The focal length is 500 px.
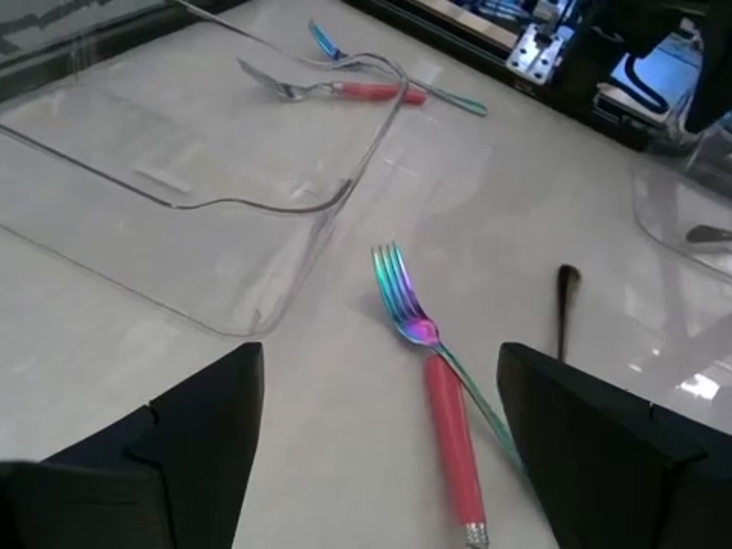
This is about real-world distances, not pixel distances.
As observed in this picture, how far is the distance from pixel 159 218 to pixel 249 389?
0.898 feet

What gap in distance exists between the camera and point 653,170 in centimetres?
62.0

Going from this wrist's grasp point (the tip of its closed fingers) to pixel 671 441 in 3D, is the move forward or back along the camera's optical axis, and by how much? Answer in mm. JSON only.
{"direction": "back", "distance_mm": 44}

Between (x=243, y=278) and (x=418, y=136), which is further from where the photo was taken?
(x=418, y=136)

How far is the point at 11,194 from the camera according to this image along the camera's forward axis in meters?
0.300

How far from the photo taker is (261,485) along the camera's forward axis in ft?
0.779

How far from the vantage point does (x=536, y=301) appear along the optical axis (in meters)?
0.404

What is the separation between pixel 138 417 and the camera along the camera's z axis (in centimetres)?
6.9

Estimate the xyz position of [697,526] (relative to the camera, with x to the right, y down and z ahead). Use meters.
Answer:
(0.037, 0.029, 0.057)

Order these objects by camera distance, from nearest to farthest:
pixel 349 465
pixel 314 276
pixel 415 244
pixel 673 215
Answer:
pixel 349 465 → pixel 314 276 → pixel 415 244 → pixel 673 215

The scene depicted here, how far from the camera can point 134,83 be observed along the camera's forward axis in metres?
0.414

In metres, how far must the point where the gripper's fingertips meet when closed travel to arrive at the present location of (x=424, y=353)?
0.227

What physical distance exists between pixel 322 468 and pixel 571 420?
0.651ft

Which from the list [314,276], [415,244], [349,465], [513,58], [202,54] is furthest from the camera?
[513,58]

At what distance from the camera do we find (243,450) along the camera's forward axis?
0.089 m

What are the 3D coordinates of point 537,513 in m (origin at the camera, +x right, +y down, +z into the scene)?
(0.096, 0.134, 0.280)

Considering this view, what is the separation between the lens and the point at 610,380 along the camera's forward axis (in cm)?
37.3

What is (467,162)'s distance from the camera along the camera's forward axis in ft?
1.661

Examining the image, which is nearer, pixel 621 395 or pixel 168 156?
pixel 621 395

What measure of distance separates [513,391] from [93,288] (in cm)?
25.8

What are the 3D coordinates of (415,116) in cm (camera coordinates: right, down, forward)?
(5.2, -16.9, 53.4)

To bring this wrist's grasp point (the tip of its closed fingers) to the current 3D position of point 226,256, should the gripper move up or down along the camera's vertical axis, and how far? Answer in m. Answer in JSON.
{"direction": "up", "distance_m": 0.032}

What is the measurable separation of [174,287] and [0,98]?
0.209 m

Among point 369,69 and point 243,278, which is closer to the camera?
point 243,278

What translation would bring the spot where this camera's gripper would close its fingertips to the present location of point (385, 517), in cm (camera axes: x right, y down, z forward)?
(0.6, 10.3, 13.9)

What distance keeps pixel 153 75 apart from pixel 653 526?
1.574ft

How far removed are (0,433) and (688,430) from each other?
10.17 inches
